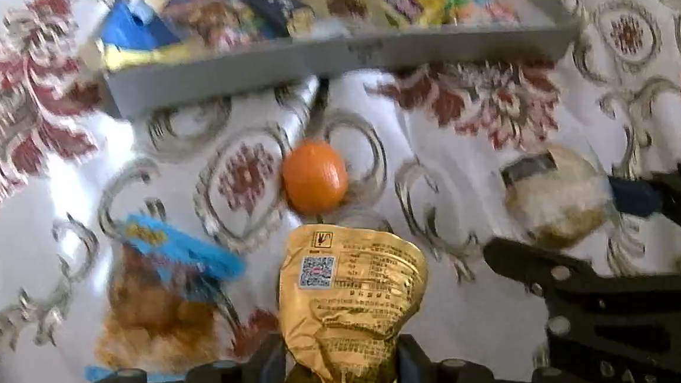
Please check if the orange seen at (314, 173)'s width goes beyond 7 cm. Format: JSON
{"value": false}
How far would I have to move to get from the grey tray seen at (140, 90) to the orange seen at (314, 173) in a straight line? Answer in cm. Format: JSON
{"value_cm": 13}
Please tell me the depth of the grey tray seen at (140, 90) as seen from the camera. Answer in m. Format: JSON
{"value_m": 0.24}
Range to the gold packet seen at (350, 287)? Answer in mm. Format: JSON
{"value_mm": 150}
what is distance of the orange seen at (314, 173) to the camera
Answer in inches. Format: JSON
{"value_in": 8}
